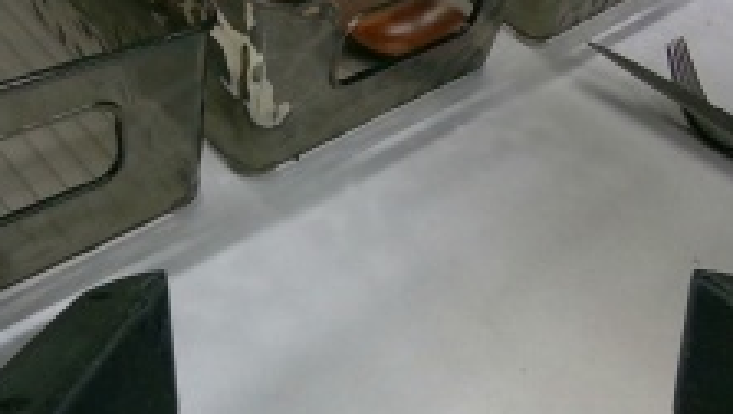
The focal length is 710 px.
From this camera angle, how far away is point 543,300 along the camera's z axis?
264mm

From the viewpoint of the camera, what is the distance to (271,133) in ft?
0.853

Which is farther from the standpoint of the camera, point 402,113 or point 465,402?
point 402,113

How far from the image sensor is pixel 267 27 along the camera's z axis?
22.2 centimetres

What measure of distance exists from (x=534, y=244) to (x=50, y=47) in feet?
0.688

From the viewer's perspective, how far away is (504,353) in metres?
0.244

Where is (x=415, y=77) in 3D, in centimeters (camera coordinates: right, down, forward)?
(2.1, -5.5, 31.0)

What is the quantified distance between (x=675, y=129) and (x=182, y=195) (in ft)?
0.801

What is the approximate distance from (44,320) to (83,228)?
0.100 ft

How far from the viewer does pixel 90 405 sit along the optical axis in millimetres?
70

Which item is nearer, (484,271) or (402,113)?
(484,271)

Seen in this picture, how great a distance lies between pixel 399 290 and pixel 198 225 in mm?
75

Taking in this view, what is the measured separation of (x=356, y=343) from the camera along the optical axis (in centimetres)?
23.4

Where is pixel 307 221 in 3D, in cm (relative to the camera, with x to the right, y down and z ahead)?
(-2.2, 0.6, 26.4)

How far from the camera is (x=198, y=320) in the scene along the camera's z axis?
22.7 centimetres

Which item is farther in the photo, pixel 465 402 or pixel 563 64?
pixel 563 64

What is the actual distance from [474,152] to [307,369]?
0.133 m

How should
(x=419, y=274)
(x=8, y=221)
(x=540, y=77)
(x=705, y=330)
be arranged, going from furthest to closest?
(x=540, y=77) > (x=419, y=274) > (x=8, y=221) > (x=705, y=330)

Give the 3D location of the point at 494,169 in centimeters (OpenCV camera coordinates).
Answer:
(5.5, -1.6, 30.6)

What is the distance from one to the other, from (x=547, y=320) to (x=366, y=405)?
7.9cm

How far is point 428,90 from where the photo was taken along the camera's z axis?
32.7 cm

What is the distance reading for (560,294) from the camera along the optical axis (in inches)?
10.53

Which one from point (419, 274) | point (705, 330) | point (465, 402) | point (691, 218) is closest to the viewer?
point (705, 330)
